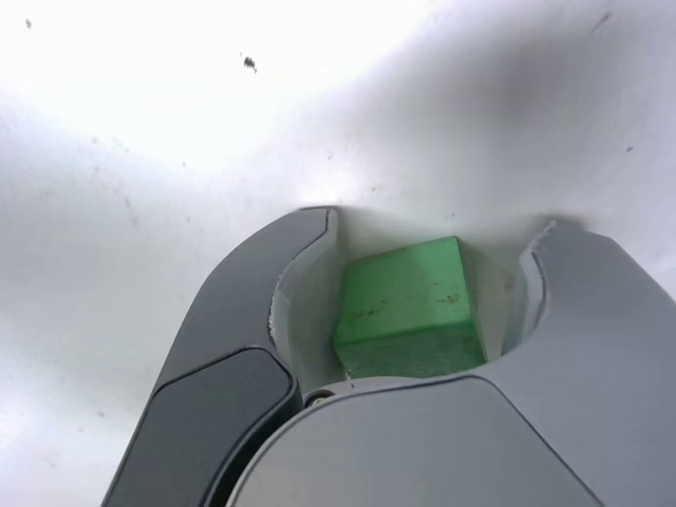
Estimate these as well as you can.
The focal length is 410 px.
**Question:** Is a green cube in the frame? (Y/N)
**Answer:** Y

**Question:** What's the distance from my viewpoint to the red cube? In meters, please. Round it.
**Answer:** no red cube in this image

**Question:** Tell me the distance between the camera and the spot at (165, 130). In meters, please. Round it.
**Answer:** 0.13

